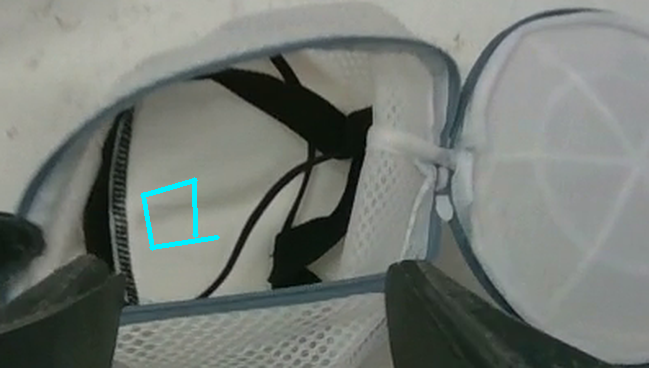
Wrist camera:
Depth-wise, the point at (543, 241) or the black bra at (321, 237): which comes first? black bra at (321, 237)
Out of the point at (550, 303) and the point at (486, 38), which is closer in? point at (550, 303)
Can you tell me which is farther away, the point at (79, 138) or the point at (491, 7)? point at (491, 7)
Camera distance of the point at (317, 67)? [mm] 310
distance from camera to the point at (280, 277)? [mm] 299
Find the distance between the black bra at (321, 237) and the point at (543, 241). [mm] 114
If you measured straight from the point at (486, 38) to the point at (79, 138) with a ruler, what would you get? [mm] 224
